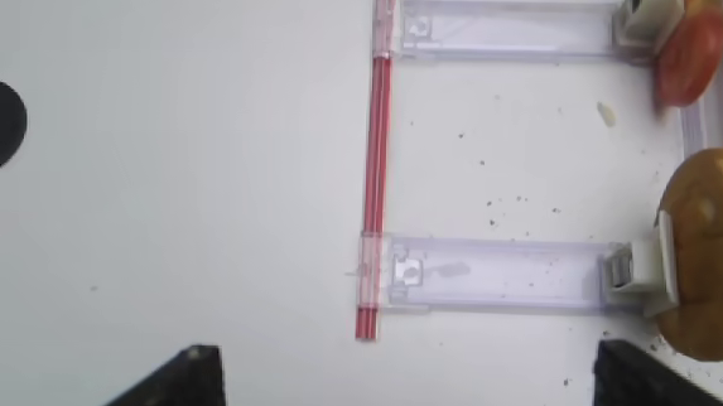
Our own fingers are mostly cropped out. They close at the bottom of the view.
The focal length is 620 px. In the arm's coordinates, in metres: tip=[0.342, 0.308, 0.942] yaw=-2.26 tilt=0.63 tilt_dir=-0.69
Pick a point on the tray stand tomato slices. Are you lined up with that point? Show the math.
Tray stand tomato slices: pixel (692, 53)
Where the gripper would land if lowered straight down: (404, 399)
Offset right in the picture ≈ 0.136 m
Offset up in the picture ≈ 0.155 m
Picture right, in the arm's axes = (cos(yaw), sin(yaw)) = (cos(-2.26), sin(-2.26)) = (-0.636, -0.772)
Picture up, in the arm's axes = (-sin(yaw), cos(yaw)) = (0.772, -0.636)
Move = offset right × picture right + offset up × picture up = 0.136 × (-0.636, -0.772) + 0.155 × (0.772, -0.636) = (0.033, -0.204) m
New position = tip + move = (0.342, 0.308) + (0.033, -0.204) = (0.375, 0.104) m
Distance to move = √(0.033² + (-0.204)²) = 0.207 m
Lined up (within 0.02 m)? 0.207 ≥ 0.02, so no
